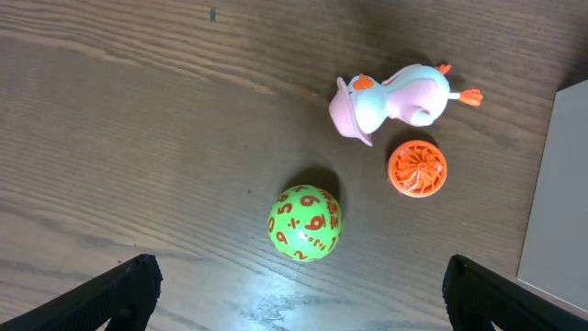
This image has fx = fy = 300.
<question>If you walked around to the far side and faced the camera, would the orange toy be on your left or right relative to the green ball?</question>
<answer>left</answer>
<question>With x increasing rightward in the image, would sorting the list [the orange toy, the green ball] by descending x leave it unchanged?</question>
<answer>yes</answer>
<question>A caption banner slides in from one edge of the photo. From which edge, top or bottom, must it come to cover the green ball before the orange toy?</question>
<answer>bottom</answer>
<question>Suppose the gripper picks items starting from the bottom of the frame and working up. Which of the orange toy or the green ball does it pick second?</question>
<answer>the orange toy</answer>
